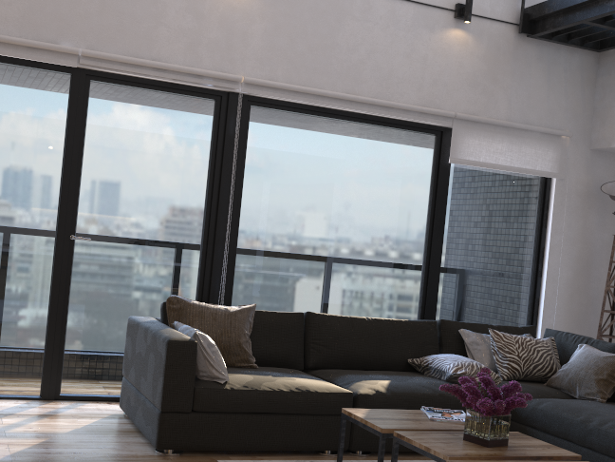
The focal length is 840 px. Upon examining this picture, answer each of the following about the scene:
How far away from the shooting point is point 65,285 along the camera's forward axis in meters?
5.13

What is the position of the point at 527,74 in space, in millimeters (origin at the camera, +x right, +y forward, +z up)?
(1629, 6374, 1160)

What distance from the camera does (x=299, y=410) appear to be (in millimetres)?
4359

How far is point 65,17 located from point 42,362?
2.10 meters

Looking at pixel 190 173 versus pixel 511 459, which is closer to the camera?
pixel 511 459

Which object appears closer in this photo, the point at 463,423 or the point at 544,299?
the point at 463,423

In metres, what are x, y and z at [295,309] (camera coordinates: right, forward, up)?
(-0.08, 5.76, -0.54)

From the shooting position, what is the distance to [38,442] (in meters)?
4.09

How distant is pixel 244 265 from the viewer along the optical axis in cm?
561

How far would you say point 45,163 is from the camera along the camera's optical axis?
199 inches

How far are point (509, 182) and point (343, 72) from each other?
1602mm

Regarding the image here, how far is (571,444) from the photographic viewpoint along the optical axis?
4.39 metres

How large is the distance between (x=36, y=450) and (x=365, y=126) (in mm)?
3167

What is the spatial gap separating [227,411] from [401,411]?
87 centimetres

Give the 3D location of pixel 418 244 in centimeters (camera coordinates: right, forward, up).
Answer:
(80, 614, -10)

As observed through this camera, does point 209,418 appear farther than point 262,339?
No

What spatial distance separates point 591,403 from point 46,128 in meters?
3.56

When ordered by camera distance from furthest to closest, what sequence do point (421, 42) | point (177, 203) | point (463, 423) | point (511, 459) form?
point (421, 42)
point (177, 203)
point (463, 423)
point (511, 459)

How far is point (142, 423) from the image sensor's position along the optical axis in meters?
4.38

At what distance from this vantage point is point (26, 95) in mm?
5010

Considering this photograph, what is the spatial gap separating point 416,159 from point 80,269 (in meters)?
2.50

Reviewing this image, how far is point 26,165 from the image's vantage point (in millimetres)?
5020

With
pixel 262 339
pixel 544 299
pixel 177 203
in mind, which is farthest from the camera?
pixel 544 299
